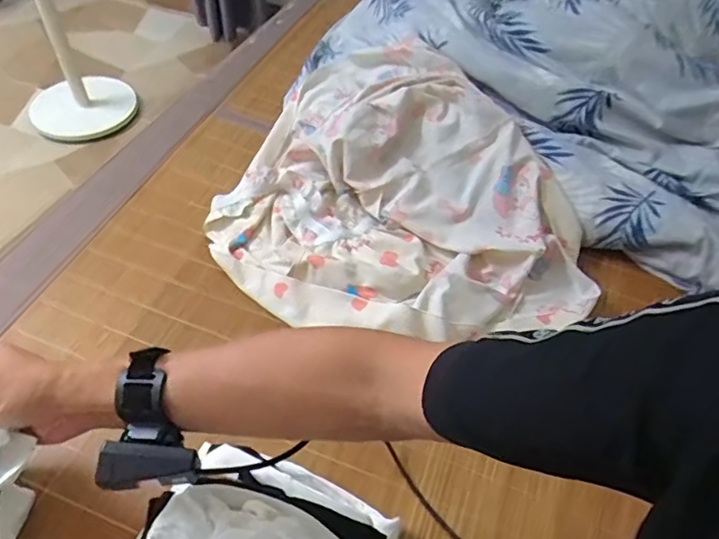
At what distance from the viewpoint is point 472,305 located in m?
0.772

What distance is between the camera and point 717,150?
34.05 inches

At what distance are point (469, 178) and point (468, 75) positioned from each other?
0.661 feet

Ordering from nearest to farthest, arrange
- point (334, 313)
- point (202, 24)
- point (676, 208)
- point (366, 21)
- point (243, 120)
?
point (334, 313) → point (676, 208) → point (243, 120) → point (366, 21) → point (202, 24)

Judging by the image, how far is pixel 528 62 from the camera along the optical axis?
3.032 ft

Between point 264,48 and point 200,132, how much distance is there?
0.293 metres

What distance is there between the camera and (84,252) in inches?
31.56

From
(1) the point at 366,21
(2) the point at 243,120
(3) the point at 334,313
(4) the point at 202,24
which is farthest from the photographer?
(4) the point at 202,24

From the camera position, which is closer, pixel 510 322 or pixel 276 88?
pixel 510 322

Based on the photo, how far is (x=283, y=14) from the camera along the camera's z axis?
127.7cm

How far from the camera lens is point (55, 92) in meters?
1.620

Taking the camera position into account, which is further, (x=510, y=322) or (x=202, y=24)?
(x=202, y=24)

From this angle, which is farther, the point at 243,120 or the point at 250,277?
the point at 243,120

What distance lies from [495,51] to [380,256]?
1.363ft

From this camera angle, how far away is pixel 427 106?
2.975ft

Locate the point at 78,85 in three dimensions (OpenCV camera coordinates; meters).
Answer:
(-0.806, -0.528, 1.631)

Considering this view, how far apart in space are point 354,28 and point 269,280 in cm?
61.9

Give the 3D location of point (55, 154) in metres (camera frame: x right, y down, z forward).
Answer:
(-0.959, -0.363, 1.795)

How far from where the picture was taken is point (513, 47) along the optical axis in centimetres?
92.9

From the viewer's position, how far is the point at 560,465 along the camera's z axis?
1.072 ft

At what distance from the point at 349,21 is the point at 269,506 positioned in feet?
3.159

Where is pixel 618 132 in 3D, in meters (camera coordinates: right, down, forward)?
(0.399, -0.210, 0.875)

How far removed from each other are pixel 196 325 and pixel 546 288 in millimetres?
491
